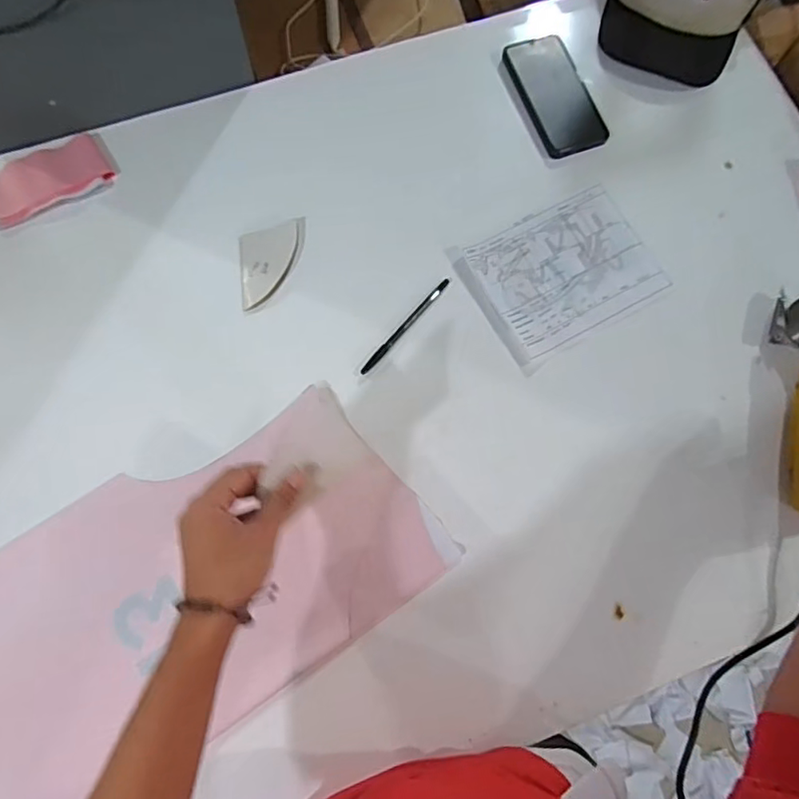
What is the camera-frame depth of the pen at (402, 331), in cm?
62.3
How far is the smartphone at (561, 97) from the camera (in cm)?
70.4
